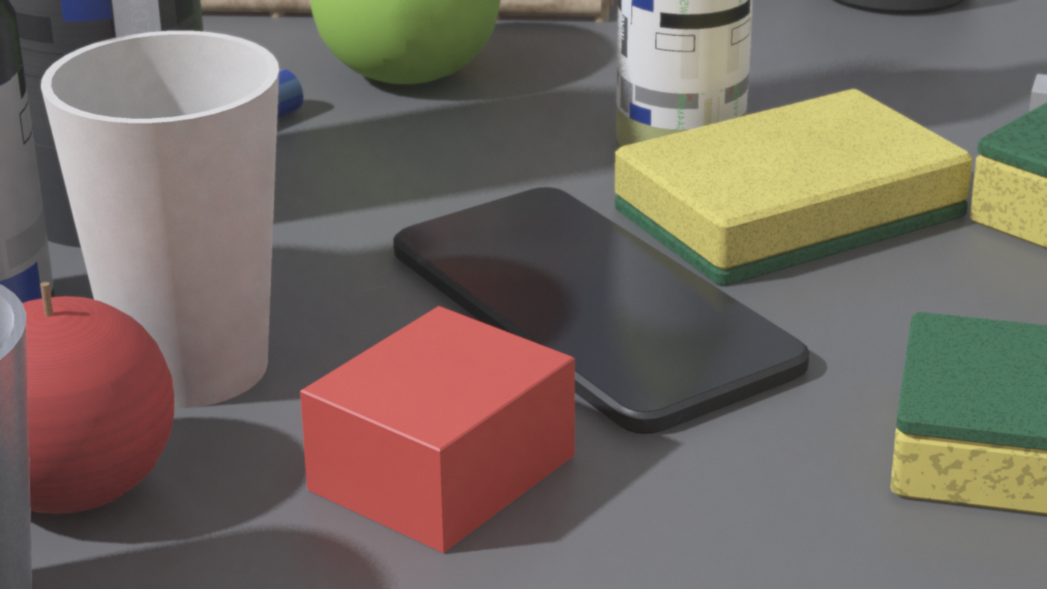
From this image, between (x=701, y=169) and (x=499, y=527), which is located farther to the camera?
(x=701, y=169)

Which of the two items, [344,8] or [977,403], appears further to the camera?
[344,8]

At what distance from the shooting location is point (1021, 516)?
23.86 inches

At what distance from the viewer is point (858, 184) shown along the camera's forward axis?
744 mm

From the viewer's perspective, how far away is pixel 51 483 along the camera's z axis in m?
0.584

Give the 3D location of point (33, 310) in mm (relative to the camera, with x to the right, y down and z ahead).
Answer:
(-143, 5, 597)

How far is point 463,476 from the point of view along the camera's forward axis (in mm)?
589

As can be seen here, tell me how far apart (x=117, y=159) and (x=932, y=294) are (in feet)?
0.961

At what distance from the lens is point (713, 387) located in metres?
0.656

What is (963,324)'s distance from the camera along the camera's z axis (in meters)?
0.648

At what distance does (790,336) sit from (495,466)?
13.3cm

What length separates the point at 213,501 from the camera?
61.7 cm

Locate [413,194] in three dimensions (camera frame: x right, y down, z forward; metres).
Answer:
(-0.043, -0.039, 0.799)

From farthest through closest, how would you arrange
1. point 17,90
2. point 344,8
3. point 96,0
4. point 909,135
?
point 344,8, point 909,135, point 96,0, point 17,90

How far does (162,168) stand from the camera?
0.612 m

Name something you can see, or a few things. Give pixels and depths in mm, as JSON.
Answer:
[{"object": "cup", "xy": [176, 193], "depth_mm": 618}, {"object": "block", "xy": [439, 426], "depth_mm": 586}]

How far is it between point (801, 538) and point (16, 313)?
0.765 ft

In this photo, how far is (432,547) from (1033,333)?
0.202 m
